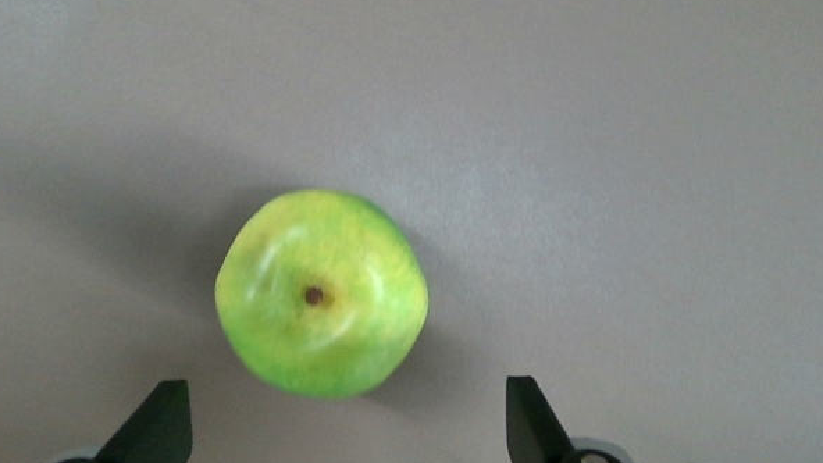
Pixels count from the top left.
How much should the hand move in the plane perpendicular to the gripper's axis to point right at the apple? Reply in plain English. Getting the TCP in line with the apple takes 10 mm to the left and 26 mm up.
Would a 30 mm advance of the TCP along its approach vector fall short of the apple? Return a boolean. False
